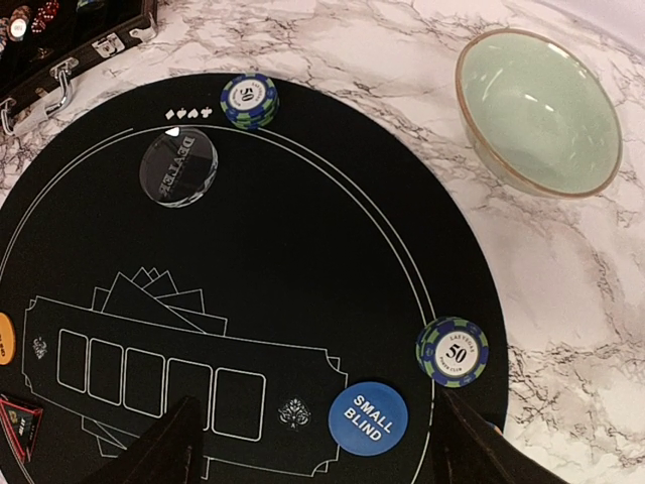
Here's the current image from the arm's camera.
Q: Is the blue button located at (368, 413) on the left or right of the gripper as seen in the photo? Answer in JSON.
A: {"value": "right"}
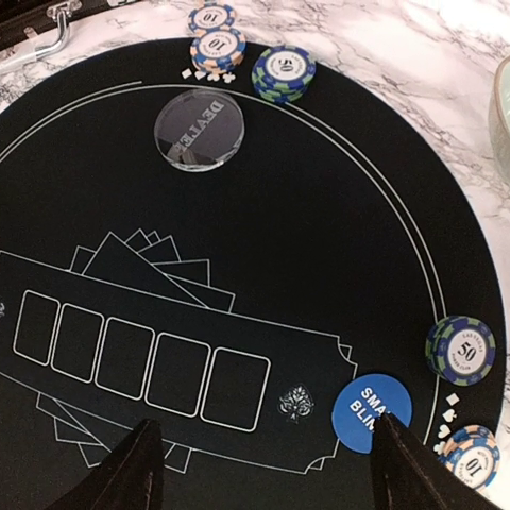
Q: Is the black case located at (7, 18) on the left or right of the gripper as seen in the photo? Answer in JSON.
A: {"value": "left"}
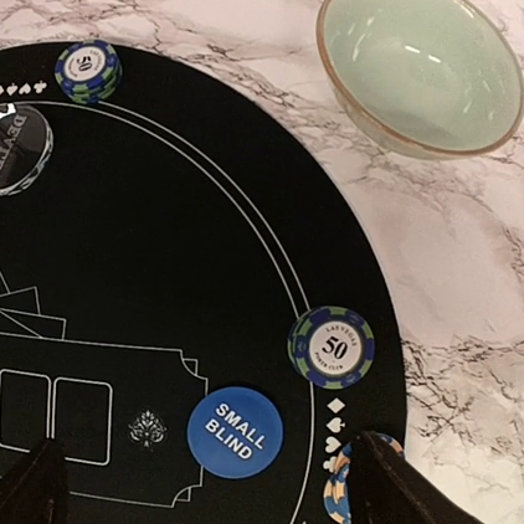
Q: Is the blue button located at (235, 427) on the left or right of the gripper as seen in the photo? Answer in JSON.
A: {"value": "right"}
